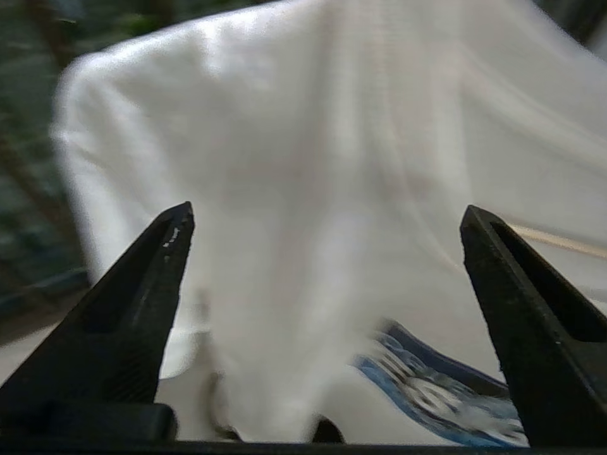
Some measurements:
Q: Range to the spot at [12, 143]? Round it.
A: It's 58 cm away.
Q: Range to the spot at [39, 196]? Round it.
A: It's 67 cm away.
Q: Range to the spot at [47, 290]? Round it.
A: It's 85 cm away.
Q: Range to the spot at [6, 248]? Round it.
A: It's 72 cm away.
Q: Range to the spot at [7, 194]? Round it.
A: It's 64 cm away.
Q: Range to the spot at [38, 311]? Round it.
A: It's 89 cm away.
